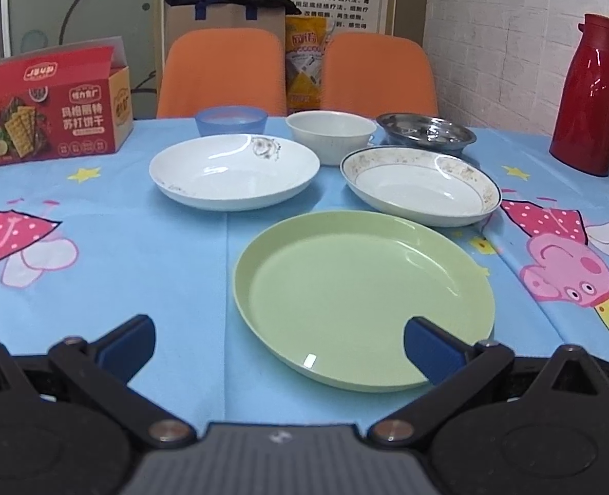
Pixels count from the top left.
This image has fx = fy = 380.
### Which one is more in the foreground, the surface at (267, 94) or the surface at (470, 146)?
The surface at (470, 146).

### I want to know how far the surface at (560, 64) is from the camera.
66.6 centimeters.

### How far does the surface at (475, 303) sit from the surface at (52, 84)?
54.4 centimeters.

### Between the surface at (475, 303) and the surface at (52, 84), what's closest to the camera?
The surface at (475, 303).

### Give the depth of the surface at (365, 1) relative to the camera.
127.7 centimeters.

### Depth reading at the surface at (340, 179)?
43.1 centimeters.

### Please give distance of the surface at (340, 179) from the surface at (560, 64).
69.4 centimeters.

